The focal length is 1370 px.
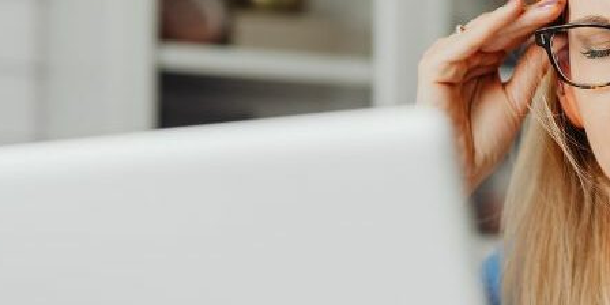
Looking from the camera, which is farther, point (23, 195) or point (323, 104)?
point (323, 104)

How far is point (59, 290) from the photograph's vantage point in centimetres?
77

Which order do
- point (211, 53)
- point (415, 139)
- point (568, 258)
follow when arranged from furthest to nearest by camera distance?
point (211, 53), point (568, 258), point (415, 139)

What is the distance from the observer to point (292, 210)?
0.69 metres

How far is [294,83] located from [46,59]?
0.50 m

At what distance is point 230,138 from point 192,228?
5 centimetres

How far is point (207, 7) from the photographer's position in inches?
108

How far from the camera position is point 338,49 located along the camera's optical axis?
2847mm

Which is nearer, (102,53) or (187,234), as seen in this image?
(187,234)

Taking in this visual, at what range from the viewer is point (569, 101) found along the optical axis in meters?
1.44

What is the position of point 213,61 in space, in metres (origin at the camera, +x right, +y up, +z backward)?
(-0.18, 0.18, -2.69)

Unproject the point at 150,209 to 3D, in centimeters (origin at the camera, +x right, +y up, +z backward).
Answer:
(-8, -3, -73)

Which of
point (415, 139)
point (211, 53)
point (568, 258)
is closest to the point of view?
point (415, 139)

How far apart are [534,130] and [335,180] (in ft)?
2.90

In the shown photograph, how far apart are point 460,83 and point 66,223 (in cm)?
84

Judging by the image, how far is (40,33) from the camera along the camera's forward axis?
2.80 meters

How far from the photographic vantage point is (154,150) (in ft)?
2.36

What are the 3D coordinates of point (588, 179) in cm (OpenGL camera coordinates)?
(31, -3, -148)

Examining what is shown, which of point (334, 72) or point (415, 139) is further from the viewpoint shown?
point (334, 72)

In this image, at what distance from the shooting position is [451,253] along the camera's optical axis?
659 millimetres

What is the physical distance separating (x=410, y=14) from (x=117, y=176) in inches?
80.8

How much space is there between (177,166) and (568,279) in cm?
85

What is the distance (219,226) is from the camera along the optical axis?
0.71 metres
